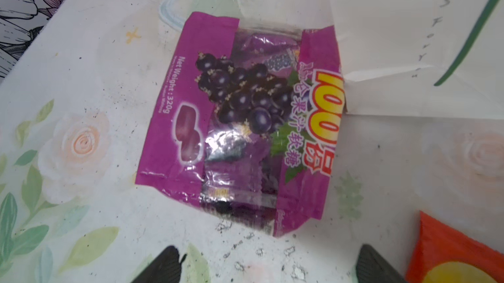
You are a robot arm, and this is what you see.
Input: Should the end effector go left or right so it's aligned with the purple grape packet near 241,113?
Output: left
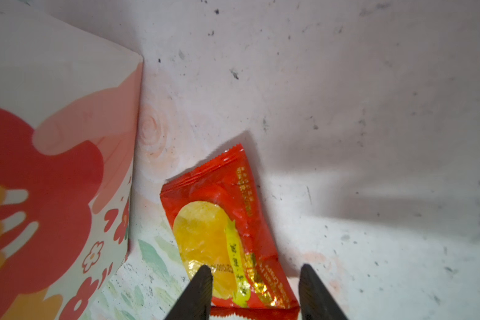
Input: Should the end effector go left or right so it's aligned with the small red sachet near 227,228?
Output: left
